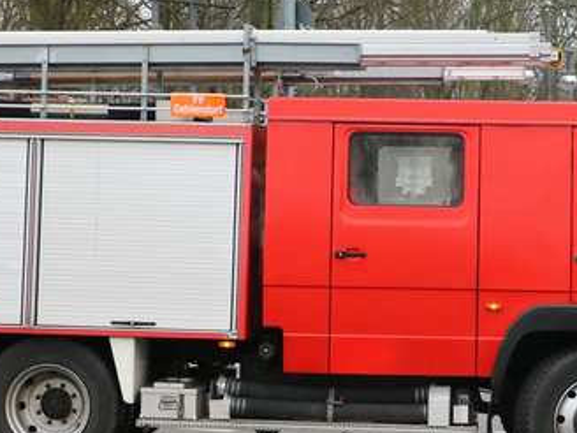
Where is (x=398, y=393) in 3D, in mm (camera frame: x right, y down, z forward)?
(759, 1221, 10365)

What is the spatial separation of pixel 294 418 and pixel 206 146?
196 centimetres

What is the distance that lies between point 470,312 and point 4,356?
328 cm

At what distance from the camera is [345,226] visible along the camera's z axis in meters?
10.2

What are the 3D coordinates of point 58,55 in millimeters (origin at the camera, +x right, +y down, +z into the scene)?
(-1646, -1154, 10825)

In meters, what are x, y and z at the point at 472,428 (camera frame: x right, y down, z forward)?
(1.25, 1.44, 10.21)

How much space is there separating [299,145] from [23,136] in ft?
6.34

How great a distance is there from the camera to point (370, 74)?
39.1ft

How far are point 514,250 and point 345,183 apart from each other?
1227 mm

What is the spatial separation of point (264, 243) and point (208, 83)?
2.15m

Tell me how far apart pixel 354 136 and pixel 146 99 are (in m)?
1.51

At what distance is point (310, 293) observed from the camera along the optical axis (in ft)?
33.6

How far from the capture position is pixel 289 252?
10240 mm

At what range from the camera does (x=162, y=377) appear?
35.2 feet

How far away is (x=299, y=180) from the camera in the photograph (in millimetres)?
10263

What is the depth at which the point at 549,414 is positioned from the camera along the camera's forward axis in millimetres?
10018

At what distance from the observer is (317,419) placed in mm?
10329

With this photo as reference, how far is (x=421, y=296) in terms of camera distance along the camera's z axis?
33.4 ft
